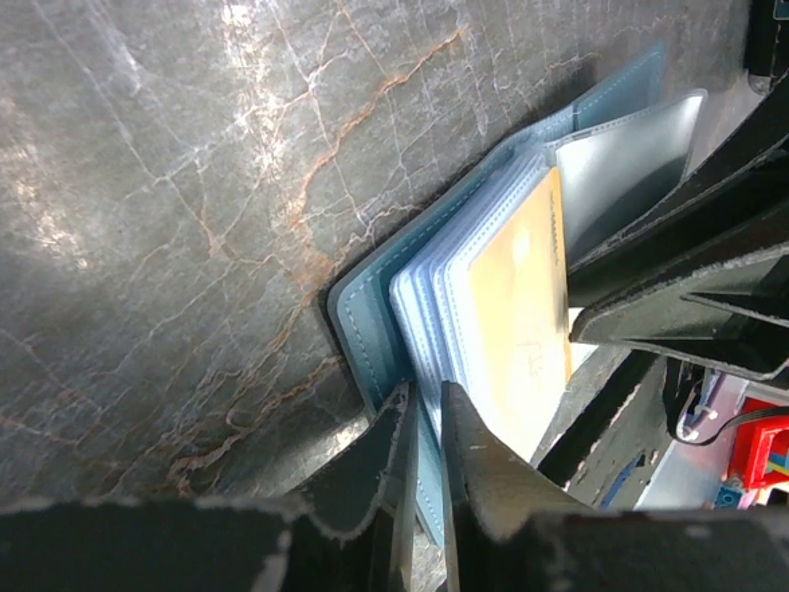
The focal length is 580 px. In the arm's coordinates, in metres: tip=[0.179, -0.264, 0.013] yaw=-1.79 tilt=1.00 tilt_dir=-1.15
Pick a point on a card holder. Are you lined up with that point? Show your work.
Card holder: pixel (373, 316)
Where the gripper would land if lowered vertically: (402, 386)
Offset right in the picture ≈ -0.014 m
Offset up in the picture ≈ 0.025 m
Picture right, in the arm's axes = (cos(yaw), sin(yaw)) = (cos(-1.79), sin(-1.79)) = (-0.217, -0.976)
Picture up, in the arm's axes = (-sin(yaw), cos(yaw)) = (0.976, -0.217)
Move = offset right × picture right + offset up × picture up = -0.014 × (-0.217, -0.976) + 0.025 × (0.976, -0.217) = (0.027, 0.008) m
Goal = tip + move = (0.179, -0.264) + (0.027, 0.008) = (0.206, -0.256) m
Distance to move = √(0.027² + 0.008²) = 0.028 m
Lined up (within 0.02 m)? 0.028 ≥ 0.02, so no
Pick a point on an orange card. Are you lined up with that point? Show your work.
Orange card: pixel (518, 310)
Where the gripper would land if lowered vertically: (402, 386)
Offset right in the picture ≈ 0.030 m
Offset up in the picture ≈ 0.017 m
Picture right, in the arm's axes = (cos(yaw), sin(yaw)) = (cos(-1.79), sin(-1.79)) = (-0.217, -0.976)
Picture up, in the arm's axes = (-sin(yaw), cos(yaw)) = (0.976, -0.217)
Move = offset right × picture right + offset up × picture up = 0.030 × (-0.217, -0.976) + 0.017 × (0.976, -0.217) = (0.010, -0.033) m
Goal = tip + move = (0.179, -0.264) + (0.010, -0.033) = (0.189, -0.297) m
Distance to move = √(0.010² + (-0.033)²) = 0.034 m
Lined up (within 0.02 m)? 0.034 ≥ 0.02, so no
